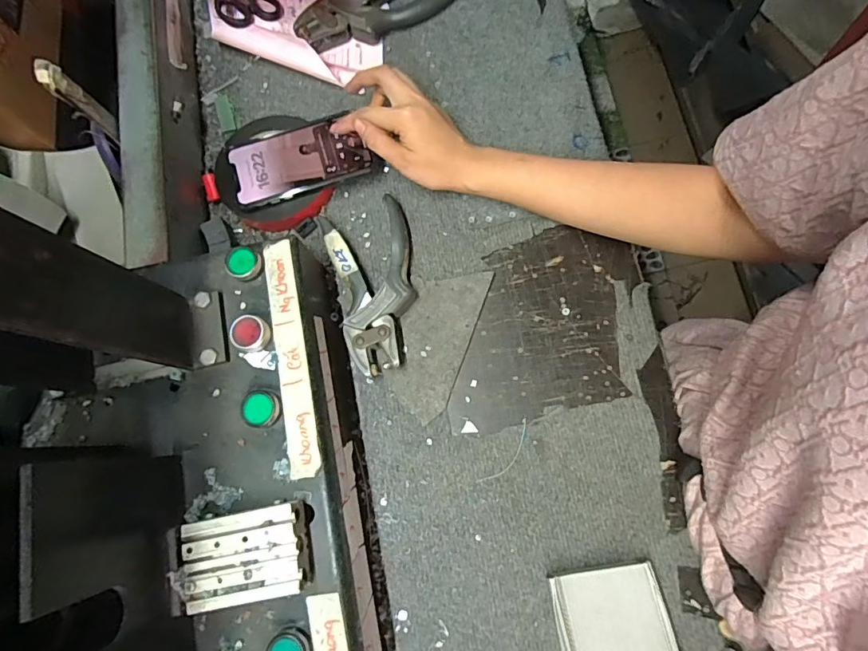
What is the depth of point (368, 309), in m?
0.450
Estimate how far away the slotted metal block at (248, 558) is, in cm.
34.4
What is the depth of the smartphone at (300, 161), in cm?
47.8
